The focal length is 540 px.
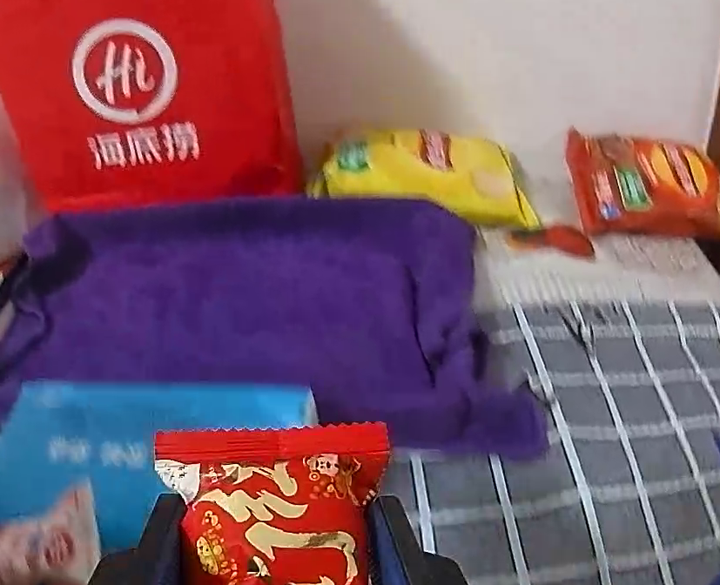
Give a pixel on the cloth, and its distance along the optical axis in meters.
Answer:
(617, 478), 0.256 meters

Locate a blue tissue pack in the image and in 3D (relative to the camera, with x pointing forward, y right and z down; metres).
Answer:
(112, 469), at (0.197, -0.102, 0.072)

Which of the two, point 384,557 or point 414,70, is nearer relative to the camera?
point 384,557

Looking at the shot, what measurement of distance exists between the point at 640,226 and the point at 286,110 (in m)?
0.326

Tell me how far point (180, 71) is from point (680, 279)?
431 mm

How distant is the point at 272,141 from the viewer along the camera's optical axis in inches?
15.44

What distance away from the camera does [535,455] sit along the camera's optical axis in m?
0.269

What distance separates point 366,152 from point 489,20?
184 mm

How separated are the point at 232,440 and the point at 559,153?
0.511 m

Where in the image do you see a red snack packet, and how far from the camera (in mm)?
(282, 556), 92 mm

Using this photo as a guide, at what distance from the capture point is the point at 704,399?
0.298m

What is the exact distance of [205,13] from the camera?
0.325 meters

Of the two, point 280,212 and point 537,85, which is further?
point 537,85

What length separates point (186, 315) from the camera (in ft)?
1.170

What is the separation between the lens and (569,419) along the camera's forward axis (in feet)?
0.938

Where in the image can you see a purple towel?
[252,321]

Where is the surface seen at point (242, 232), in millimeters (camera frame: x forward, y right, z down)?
(419, -92, -49)

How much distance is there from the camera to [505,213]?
430 mm

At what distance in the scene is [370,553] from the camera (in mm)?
100

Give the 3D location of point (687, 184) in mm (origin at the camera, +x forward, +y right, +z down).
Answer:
(446, 321, -116)

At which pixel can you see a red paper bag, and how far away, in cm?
(138, 69), 35.0 cm
